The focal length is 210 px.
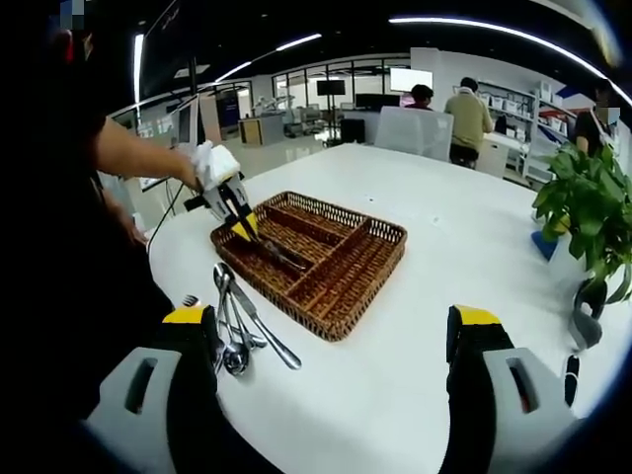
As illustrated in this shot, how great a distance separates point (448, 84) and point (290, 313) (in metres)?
5.642

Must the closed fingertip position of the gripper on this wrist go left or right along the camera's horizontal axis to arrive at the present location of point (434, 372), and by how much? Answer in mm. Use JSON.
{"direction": "right", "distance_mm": 134}

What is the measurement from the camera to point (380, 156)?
978 millimetres

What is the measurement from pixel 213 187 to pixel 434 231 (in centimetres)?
48.1

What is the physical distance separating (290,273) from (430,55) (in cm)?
580.7

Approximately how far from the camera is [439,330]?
25.1cm

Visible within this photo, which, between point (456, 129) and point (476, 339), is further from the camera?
point (456, 129)

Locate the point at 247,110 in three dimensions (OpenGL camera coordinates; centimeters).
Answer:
(-249.0, 345.6, -556.2)

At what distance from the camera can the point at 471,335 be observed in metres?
0.064

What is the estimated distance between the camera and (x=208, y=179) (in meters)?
0.302

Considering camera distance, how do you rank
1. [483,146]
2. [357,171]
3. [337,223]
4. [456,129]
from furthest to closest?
[483,146]
[456,129]
[357,171]
[337,223]

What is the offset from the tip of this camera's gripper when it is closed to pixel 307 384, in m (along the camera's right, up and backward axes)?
(-0.036, -0.156, -0.079)

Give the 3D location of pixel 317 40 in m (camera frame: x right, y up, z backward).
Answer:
(-0.242, 4.609, -3.889)

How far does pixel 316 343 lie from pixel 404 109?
1193 mm

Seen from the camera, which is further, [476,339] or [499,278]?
[499,278]

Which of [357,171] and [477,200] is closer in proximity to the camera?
[477,200]

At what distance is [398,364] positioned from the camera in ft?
0.718

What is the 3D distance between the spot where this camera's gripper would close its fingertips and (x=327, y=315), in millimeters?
191

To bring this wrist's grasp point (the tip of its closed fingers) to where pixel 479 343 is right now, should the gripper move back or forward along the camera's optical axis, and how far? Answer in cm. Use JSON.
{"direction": "back", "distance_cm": 7.0}

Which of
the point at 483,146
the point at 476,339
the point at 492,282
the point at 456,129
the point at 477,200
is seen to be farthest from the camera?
the point at 483,146

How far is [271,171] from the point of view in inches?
34.64

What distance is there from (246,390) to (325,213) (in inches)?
16.45

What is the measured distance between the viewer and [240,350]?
9.23 inches

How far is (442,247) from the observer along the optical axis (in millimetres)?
406

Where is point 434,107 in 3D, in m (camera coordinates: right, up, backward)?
(2.709, 2.841, -4.175)

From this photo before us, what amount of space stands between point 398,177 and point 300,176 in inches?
14.78

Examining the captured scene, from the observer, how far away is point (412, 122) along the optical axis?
1007 mm
